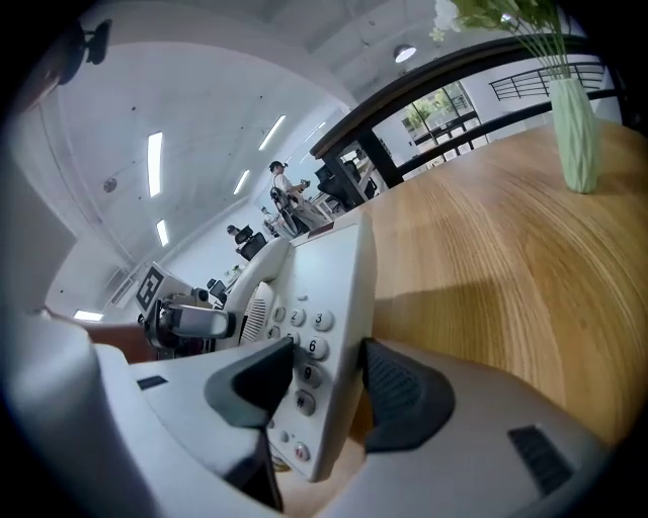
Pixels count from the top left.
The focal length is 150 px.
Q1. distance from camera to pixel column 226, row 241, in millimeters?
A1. 4685 millimeters

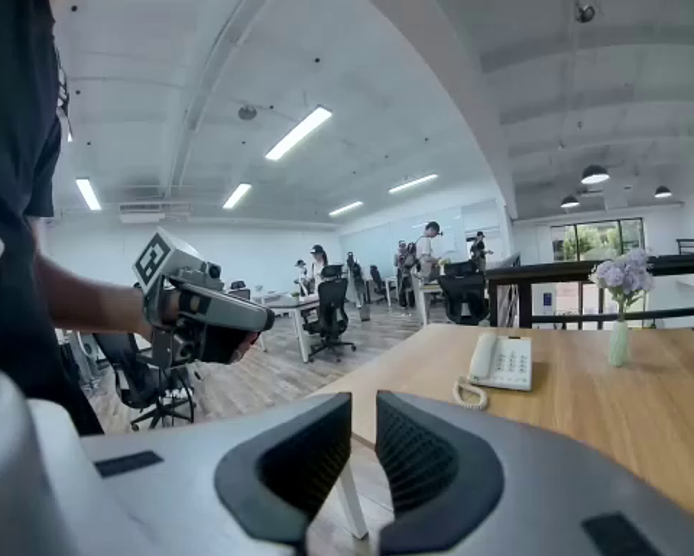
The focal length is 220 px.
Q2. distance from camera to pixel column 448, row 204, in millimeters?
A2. 4961 millimeters

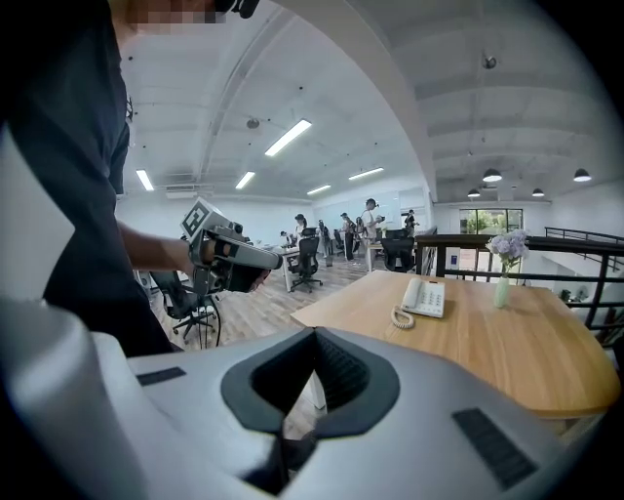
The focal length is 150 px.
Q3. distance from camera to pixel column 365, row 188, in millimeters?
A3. 5166 millimeters

